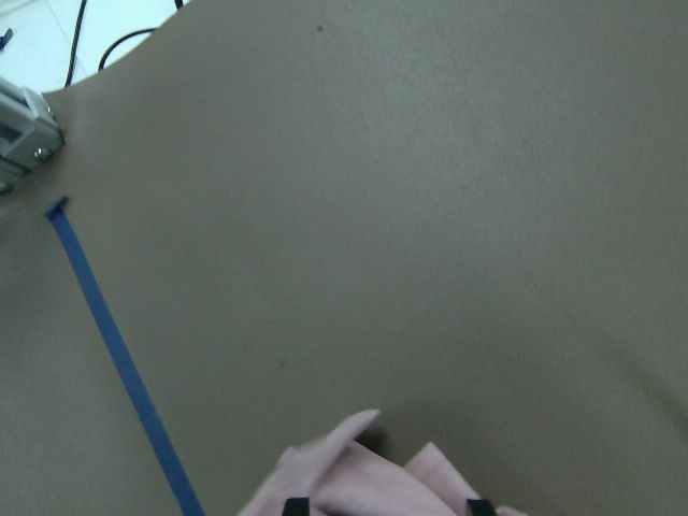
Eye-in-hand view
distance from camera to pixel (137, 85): 12 inches
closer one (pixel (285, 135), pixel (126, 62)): pixel (285, 135)
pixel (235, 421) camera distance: 9 inches
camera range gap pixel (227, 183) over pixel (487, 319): 2 inches
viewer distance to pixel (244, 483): 9 inches
